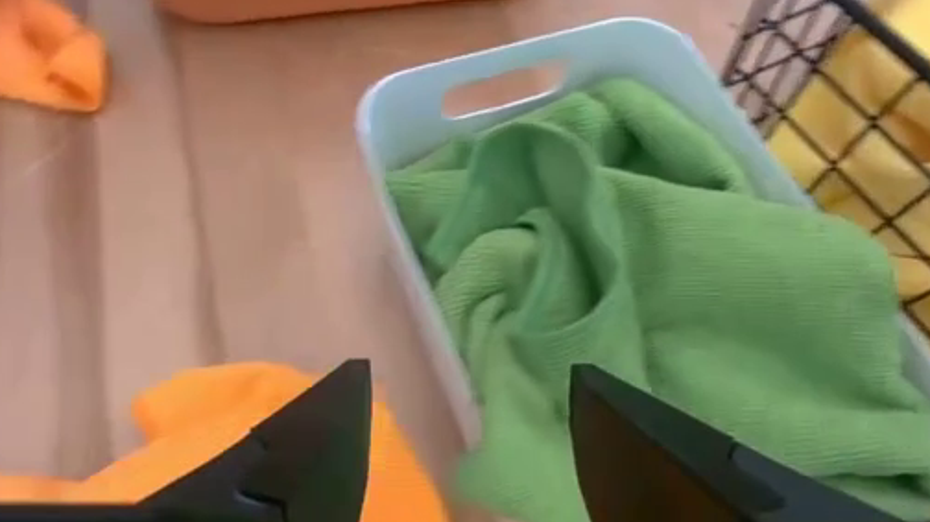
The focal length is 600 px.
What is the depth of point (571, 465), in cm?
17.2
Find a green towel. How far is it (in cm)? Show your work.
Pixel: (609, 259)
Opposite edges: (467, 368), (892, 272)
Apparent span = √((892 - 467)² + (368 - 272)²) = 436 px
Actual span ≈ 12.5 cm
Depth = focal length × actual span / apparent span = 600 × 12.5 / 436 = 17.2 cm
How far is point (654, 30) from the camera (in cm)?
23.7
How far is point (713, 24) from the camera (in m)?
0.352
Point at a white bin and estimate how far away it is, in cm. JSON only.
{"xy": [622, 47], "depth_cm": 24.1}
